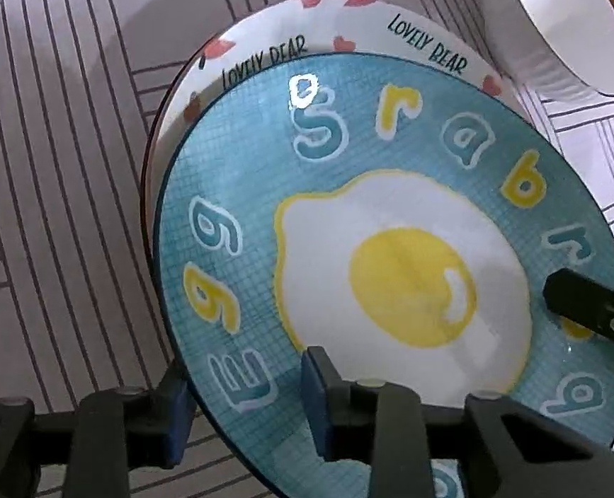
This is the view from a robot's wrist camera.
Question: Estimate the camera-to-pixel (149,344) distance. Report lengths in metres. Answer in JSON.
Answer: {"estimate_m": 0.199}

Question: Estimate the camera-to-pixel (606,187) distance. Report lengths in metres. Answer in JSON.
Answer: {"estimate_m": 0.338}

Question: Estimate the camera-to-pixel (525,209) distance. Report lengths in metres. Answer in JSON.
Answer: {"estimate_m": 0.224}

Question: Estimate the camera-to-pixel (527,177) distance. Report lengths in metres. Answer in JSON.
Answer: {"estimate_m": 0.224}

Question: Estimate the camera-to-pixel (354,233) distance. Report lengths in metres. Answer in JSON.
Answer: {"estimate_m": 0.204}

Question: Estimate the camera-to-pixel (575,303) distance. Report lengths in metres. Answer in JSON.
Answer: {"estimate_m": 0.195}

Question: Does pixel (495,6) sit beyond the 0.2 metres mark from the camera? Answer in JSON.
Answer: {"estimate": true}

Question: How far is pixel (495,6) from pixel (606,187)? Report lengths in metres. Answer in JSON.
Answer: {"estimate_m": 0.156}

